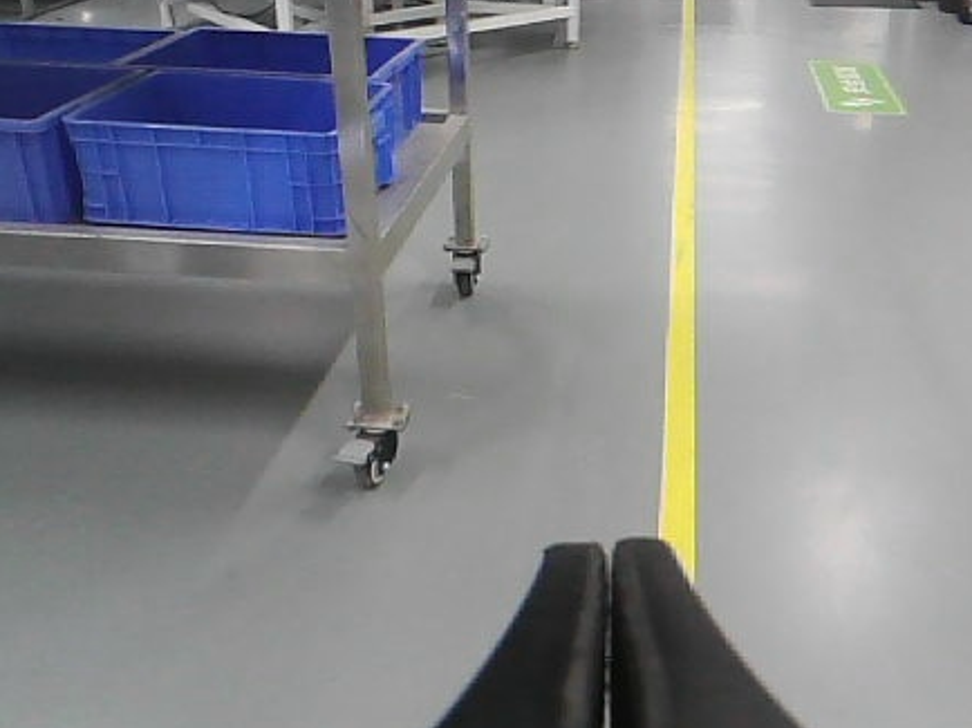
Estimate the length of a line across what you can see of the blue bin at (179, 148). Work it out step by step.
Actual size ≈ 39.8 cm
Endpoints: (76, 144), (337, 156)
Size in pixels = √((337 − 76)² + (156 − 144)²) = 261 px
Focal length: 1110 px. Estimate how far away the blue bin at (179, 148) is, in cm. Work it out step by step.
Distance = focal length × actual size ÷ size in pixels = 1110 × 39.8 ÷ 261 = 169.3 cm
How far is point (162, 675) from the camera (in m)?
1.405
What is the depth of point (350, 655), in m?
1.440
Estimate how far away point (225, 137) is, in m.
1.639
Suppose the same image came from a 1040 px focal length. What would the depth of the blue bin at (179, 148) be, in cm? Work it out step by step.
Distance = focal length × actual size ÷ size in pixels = 1040 × 39.8 ÷ 261 = 158.6 cm
